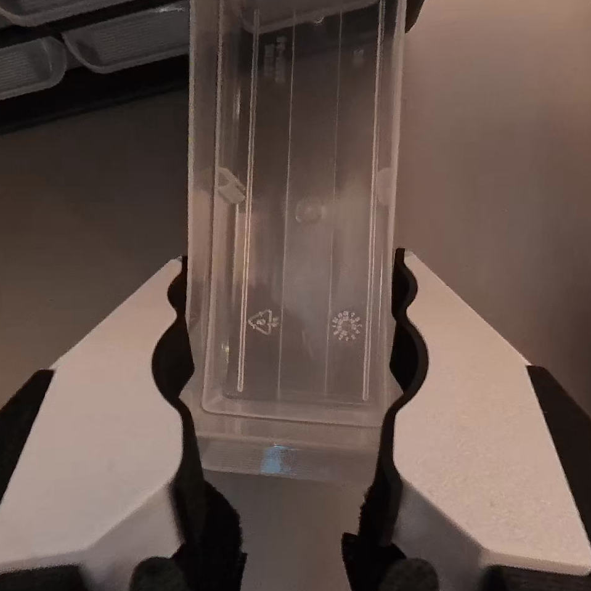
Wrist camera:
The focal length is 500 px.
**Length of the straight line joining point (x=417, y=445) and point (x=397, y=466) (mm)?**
6mm

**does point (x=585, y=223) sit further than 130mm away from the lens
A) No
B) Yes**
B

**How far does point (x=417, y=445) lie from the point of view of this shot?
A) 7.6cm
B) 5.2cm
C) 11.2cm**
A

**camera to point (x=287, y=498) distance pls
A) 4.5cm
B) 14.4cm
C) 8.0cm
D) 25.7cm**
D

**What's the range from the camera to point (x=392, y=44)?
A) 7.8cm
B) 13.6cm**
B

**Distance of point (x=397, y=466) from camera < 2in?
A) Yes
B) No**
B

